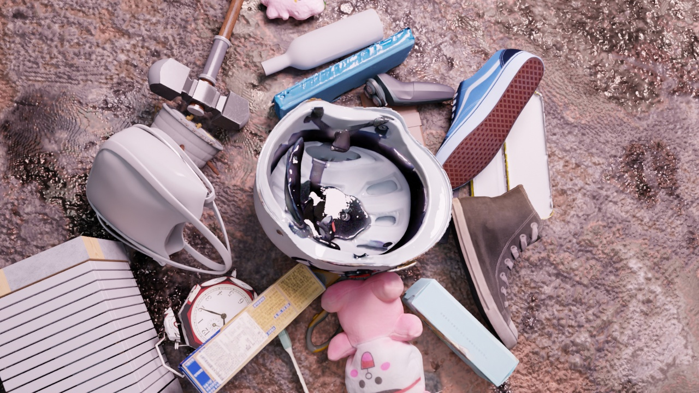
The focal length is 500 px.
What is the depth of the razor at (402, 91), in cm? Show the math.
Opposite edges: (364, 90), (454, 90)
True span parallel to the image plane ≈ 14.2 cm
Span in the image = 454 - 364 = 90 px
Depth = focal length · true span / span in the image = 500 · 14.2 / 90 = 78.9 cm
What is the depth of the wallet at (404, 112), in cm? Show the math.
Opposite edges: (360, 95), (422, 135)
True span parallel to the image plane ≈ 11.8 cm
Span in the image = √((422 - 360)² + (135 - 95)²) = 74 px
Depth = focal length · true span / span in the image = 500 · 11.8 / 74 = 79.7 cm
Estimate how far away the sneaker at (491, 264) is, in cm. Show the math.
Opposite edges: (480, 196), (511, 348)
True span parallel to the image plane ≈ 22.9 cm
Span in the image = √((511 - 480)² + (348 - 196)²) = 155 px
Depth = focal length · true span / span in the image = 500 · 22.9 / 155 = 73.9 cm
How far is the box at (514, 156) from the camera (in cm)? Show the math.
Opposite edges: (536, 91), (548, 217)
True span parallel to the image plane ≈ 20.3 cm
Span in the image = √((548 - 536)² + (217 - 91)²) = 127 px
Depth = focal length · true span / span in the image = 500 · 20.3 / 127 = 79.9 cm
